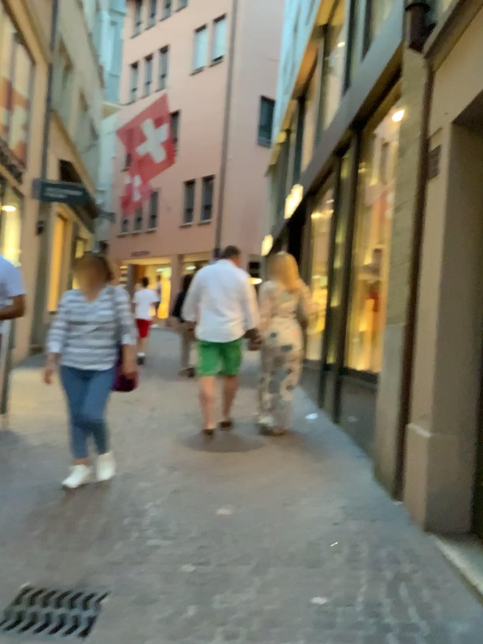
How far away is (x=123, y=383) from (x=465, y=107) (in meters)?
2.62

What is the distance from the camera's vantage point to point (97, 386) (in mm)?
4508

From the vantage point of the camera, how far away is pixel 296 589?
3001mm

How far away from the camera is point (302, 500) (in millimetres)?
4255

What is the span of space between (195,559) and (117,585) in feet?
1.45

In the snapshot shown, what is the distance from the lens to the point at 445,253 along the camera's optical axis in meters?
4.09

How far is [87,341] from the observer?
4505mm

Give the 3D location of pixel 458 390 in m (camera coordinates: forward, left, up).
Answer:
(3.96, -1.22, -0.38)

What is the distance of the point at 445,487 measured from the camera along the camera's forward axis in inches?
156

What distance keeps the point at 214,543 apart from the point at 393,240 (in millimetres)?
2396

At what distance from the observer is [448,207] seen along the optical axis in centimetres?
410

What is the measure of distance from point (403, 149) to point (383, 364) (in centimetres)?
146

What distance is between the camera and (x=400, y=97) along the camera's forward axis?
4.94 m

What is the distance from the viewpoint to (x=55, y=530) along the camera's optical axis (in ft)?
11.8

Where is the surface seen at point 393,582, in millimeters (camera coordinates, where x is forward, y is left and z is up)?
(3098, -674, -1152)

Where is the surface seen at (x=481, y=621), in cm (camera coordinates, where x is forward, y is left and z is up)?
(275, -94, -117)
